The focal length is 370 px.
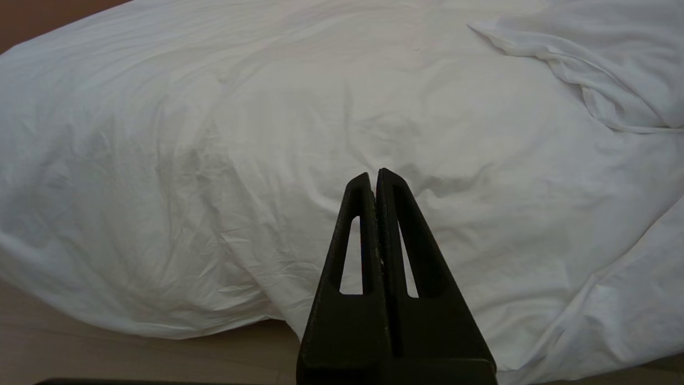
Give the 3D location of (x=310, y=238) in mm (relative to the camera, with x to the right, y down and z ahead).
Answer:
(-42, 62, 496)

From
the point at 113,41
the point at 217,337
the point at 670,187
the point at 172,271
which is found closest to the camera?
the point at 670,187

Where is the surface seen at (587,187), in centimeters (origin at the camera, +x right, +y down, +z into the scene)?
(29.8, -0.6, 44.4)

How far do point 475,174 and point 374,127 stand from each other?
14.3cm

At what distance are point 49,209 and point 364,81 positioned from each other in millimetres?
547

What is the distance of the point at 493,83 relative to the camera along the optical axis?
0.522 m

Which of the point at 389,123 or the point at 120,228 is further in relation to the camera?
the point at 120,228

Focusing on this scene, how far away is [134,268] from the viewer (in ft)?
1.927

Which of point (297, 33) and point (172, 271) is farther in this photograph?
point (297, 33)

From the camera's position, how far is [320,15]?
2.549 feet

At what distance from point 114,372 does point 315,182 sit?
70.7 cm

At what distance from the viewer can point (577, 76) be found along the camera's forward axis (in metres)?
0.507

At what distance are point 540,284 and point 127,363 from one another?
2.828ft

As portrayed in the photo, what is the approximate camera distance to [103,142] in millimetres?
550

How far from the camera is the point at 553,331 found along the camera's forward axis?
1.617 feet

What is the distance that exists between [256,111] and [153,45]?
0.991 ft

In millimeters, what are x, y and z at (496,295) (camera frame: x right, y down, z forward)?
(207, 138, 488)

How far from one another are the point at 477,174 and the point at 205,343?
0.725m

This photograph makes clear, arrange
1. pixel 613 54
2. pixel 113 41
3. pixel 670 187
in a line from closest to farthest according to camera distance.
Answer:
pixel 670 187, pixel 613 54, pixel 113 41

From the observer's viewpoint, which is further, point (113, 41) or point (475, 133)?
point (113, 41)

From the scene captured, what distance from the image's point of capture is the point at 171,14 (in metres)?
0.801

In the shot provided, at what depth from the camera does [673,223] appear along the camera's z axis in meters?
0.398

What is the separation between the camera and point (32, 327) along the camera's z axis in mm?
895
